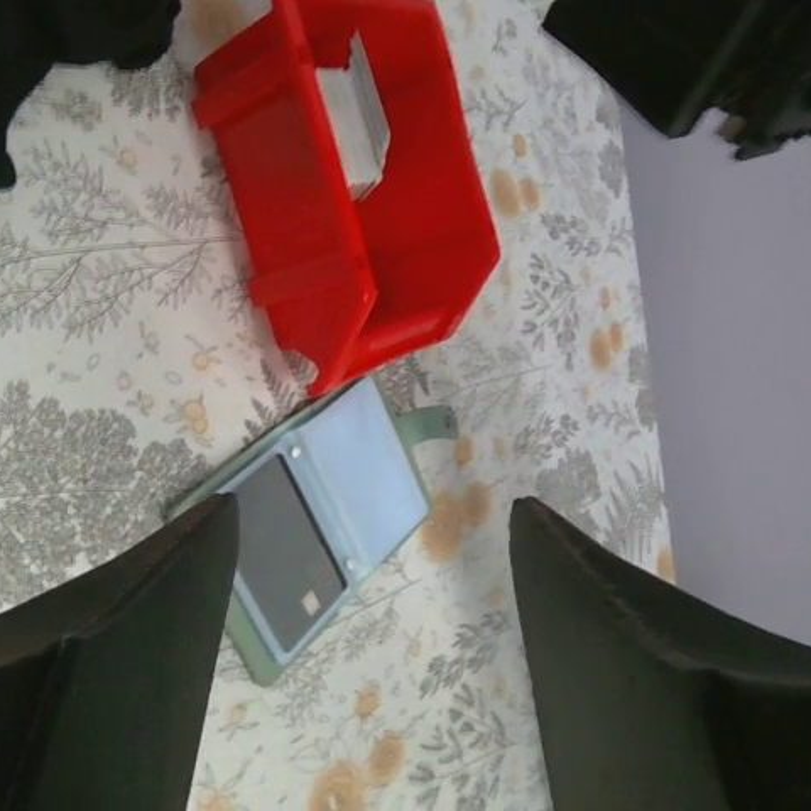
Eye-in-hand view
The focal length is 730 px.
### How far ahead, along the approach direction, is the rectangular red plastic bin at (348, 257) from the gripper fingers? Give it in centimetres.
17 centimetres forward.

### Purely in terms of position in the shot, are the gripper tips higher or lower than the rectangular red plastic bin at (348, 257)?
In the shot, the gripper tips appear lower than the rectangular red plastic bin at (348, 257).

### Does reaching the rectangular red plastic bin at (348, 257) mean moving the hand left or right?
Confirmed: left.

